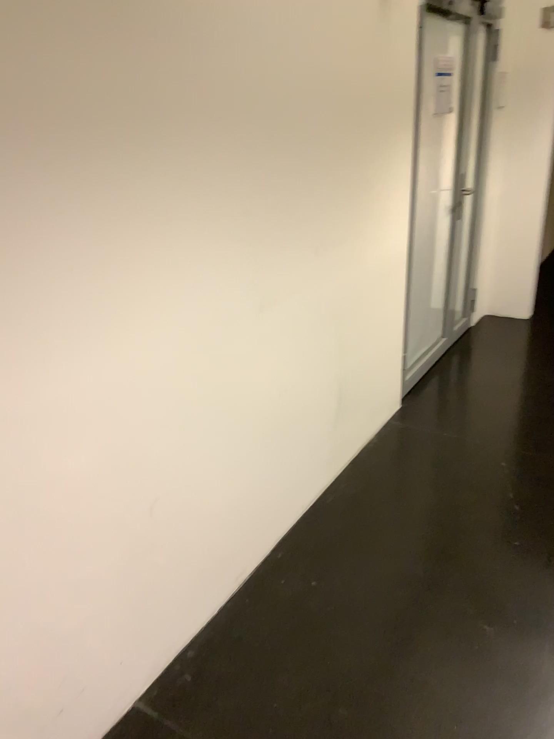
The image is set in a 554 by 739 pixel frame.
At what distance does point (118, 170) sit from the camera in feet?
4.55

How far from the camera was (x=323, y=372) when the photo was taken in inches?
101

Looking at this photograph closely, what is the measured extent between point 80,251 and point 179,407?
1.86 feet

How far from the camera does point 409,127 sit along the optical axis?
9.90 ft

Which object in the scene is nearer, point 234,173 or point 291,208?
point 234,173

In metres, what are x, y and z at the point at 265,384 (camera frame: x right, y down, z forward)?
(-0.04, 0.08, 2.15)

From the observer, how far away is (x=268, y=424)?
2215 mm

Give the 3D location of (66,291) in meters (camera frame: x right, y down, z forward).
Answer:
(-0.45, -0.15, 1.32)

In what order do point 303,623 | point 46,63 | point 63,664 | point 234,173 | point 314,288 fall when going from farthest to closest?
point 314,288 → point 303,623 → point 234,173 → point 63,664 → point 46,63

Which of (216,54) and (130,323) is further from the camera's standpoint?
(216,54)

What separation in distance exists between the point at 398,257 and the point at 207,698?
218 centimetres

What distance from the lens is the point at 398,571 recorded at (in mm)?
2219

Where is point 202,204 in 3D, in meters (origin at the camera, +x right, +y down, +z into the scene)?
(-0.20, -0.43, 1.68)

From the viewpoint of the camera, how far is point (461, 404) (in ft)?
11.3

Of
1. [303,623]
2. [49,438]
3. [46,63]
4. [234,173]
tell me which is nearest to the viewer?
[46,63]

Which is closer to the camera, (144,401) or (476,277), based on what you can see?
(144,401)

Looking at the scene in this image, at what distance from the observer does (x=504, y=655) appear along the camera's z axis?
6.13ft

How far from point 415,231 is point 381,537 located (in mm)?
1804

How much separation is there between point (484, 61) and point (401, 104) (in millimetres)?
1759

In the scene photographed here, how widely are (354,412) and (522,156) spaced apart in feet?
8.35

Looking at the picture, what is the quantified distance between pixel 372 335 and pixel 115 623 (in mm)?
1807

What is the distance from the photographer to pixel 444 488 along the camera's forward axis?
8.85ft

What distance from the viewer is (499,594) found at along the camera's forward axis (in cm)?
209
